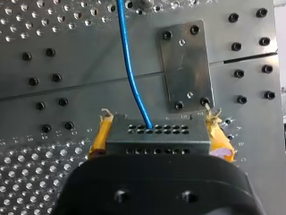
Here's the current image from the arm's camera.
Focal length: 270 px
Is it more than 590 mm from the camera to the spot at pixel <285, 22>?
Answer:
Nope.
camera to the spot at pixel <9, 57> distance pls
[mm] Just the number.
Answer:
349
The spot at pixel <45, 140> is how far from the camera (mm)? Just the number.
Answer:
357
Distance, the spot at pixel <40, 108> to the spot at pixel <45, 140> (mm)? Just the number.
Answer:
42
What's the distance to the spot at pixel <270, 54> from the camera position (mm)? Just the number.
Answer:
308
